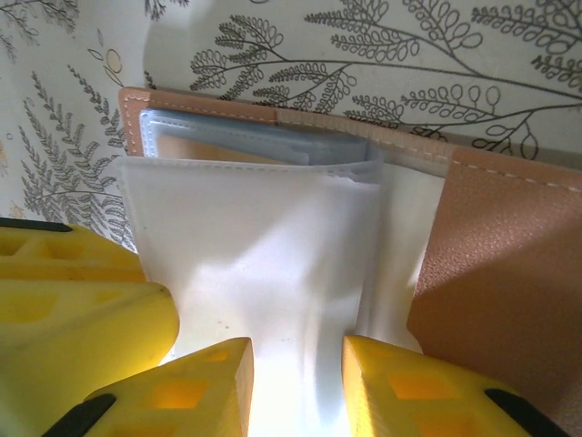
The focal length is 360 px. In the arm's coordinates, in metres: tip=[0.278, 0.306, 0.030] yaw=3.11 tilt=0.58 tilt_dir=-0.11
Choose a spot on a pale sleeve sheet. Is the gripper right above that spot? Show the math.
Pale sleeve sheet: pixel (265, 247)
Where the gripper would land: (309, 340)
Error right in the picture ≈ -0.012 m
Error up in the picture ≈ 0.027 m
Picture right, in the arm's axes = (cos(yaw), sin(yaw)) = (cos(3.11), sin(3.11)) = (-1.000, 0.032)
Picture up, in the arm's axes = (-sin(yaw), cos(yaw)) = (-0.032, -1.000)
Move = error right * picture right + error up * picture up = -0.012 * (-1.000, 0.032) + 0.027 * (-0.032, -1.000) = (0.011, -0.027) m
Target = tip + move = (0.278, 0.306) + (0.011, -0.027) = (0.289, 0.279) m
Distance to move = sqrt(0.011^2 + (-0.027)^2) = 0.029 m
Lined up (within 0.02 m)? 0.029 >= 0.02, so no
